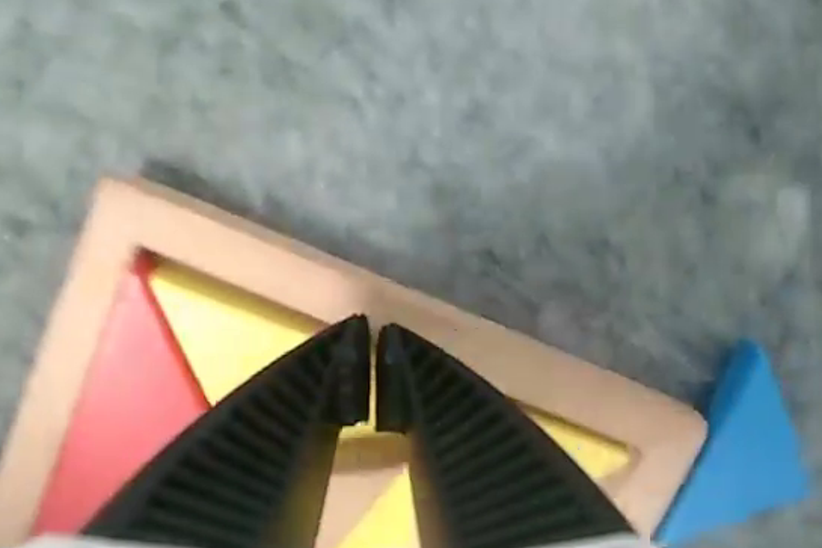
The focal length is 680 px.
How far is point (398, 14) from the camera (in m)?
0.127
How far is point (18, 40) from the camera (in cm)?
12.8
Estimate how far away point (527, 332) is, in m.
0.138
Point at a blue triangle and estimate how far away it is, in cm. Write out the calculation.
Location: (741, 444)
Opposite edges: (705, 443), (805, 481)
Size in the image = √((805 − 705)² + (481 − 443)²) = 107 px
Real size ≈ 2.2 cm
Depth = focal length × real size ÷ size in the image = 680 × 2.2 ÷ 107 = 14.0 cm
